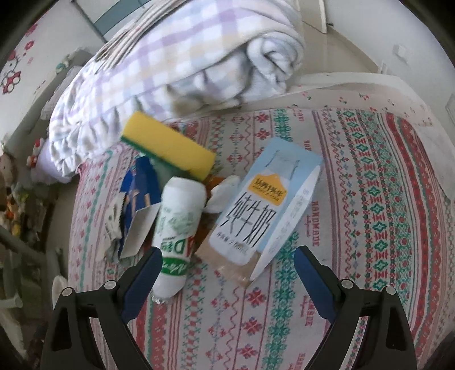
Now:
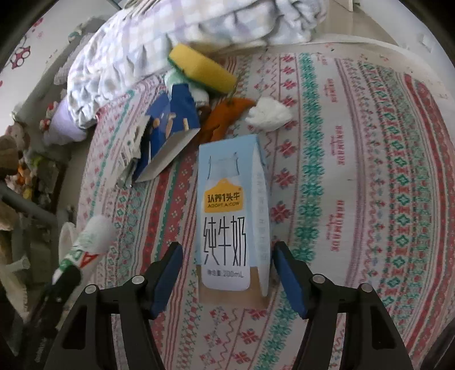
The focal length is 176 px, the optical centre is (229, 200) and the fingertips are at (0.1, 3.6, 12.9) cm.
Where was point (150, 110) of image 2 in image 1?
[125, 182]
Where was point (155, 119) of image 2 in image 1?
[126, 196]
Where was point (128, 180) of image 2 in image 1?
[115, 256]
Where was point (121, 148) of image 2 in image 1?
[104, 219]
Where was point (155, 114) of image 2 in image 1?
[127, 190]
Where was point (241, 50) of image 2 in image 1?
[214, 111]
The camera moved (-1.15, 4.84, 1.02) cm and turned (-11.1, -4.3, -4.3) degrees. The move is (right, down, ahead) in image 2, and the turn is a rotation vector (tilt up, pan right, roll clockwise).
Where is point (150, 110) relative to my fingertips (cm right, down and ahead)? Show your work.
In image 1: (125, 182)
Lens distortion: too large to triangulate
Estimated depth ~ 16.7 cm
Right of the camera ~ -8.9 cm
Down from the camera ~ -10.2 cm
Offset = (right, down, depth) - fingertips = (-8.9, -10.2, 16.7) - (0.1, 3.6, 12.9) = (-9.0, -13.8, 3.8) cm
Between the fingers? no
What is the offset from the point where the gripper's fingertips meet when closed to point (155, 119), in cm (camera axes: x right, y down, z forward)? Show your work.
In image 1: (126, 196)
Lens distortion: too large to triangulate
Estimated depth ~ 16.1 cm
Right of the camera ~ -7.9 cm
Down from the camera ~ -8.6 cm
Offset = (right, down, depth) - fingertips = (-7.9, -8.6, 16.1) - (0.1, 3.6, 12.9) = (-8.0, -12.2, 3.2) cm
Between the fingers? no
